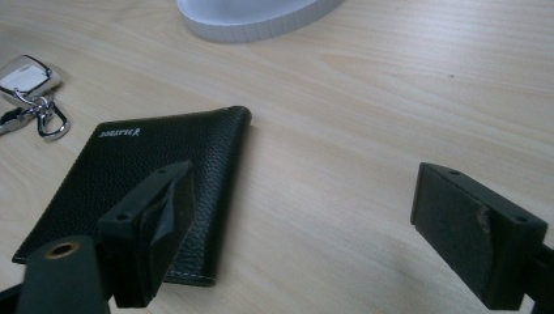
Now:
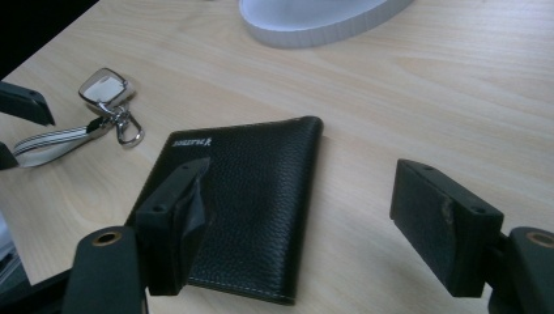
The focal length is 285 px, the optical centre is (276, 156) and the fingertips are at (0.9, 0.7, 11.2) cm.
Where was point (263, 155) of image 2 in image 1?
[191, 143]
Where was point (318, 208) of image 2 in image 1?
[241, 192]
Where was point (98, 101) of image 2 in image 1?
[15, 90]
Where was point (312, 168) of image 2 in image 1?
[237, 154]
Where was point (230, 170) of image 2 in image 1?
[157, 158]
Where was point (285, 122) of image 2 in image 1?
[214, 111]
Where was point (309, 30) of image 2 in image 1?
[243, 26]
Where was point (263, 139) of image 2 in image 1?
[191, 128]
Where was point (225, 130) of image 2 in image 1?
[154, 120]
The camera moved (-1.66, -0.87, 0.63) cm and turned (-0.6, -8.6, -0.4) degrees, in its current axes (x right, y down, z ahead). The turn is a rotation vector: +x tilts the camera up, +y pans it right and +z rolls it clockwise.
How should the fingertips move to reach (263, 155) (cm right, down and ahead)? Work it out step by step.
Same point in image 1: (191, 143)
Lens distortion: small
Corrected for the turn = (191, 143) rotated by (0.6, 8.6, 0.4) degrees = (236, 140)
Shift in x = 236 - 263 = -27 px
Pixels from centre = 236 - 276 = -40 px
Depth = (focal length * move right - pixels from centre * move ahead) / shift = (285 * (-1.66) - (-40) * 0.63) / (-27) = (-473.1 - (-25.2)) / (-27) = -447.9 / (-27) = 16.6 cm
Right of the camera = (x - centre x) * depth / focal length = (263 - 276) * 16.6 / 285 = -0.8 cm
Down from the camera = (y - centre y) * depth / focal length = (155 - 156) * 16.6 / 285 = -0.1 cm
Offset = (right, down, depth) - fingertips = (-0.8, -0.1, 16.6) - (0.9, 0.7, 11.2) = (-1.7, -0.8, 5.4) cm
Between the fingers? no
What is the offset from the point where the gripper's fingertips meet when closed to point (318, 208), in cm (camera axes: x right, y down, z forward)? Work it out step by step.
Same point in image 1: (241, 192)
Lens distortion: small
Corrected for the turn = (241, 192) rotated by (0.6, 8.6, 0.4) degrees = (284, 189)
Shift in x = 284 - 318 = -34 px
Pixels from centre = 284 - 276 = 8 px
Depth = (focal length * move right - pixels from centre * move ahead) / shift = (285 * (-1.66) - 8 * 0.63) / (-34) = (-473.1 - 5.04) / (-34) = -478.14 / (-34) = 14.1 cm
Right of the camera = (x - centre x) * depth / focal length = (318 - 276) * 14.1 / 285 = 2.1 cm
Down from the camera = (y - centre y) * depth / focal length = (208 - 156) * 14.1 / 285 = 2.6 cm
Offset = (right, down, depth) - fingertips = (2.1, 2.6, 14.1) - (0.9, 0.7, 11.2) = (1.2, 1.9, 2.9) cm
Between the fingers? no
